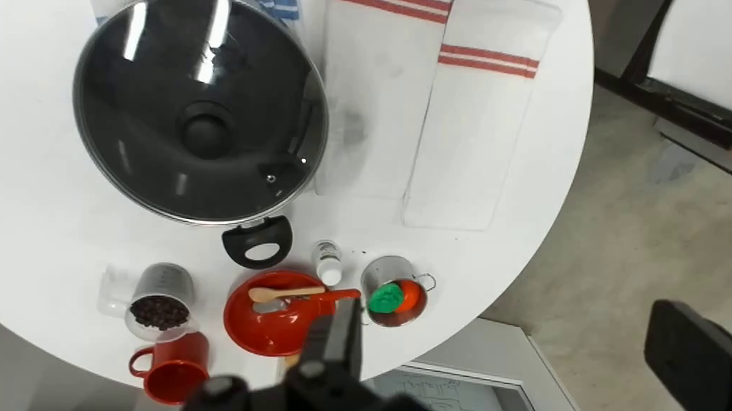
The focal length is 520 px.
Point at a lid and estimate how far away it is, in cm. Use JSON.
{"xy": [154, 115], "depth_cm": 52.8}
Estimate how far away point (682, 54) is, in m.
1.011
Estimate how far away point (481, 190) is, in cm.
78.1
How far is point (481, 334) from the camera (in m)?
1.704
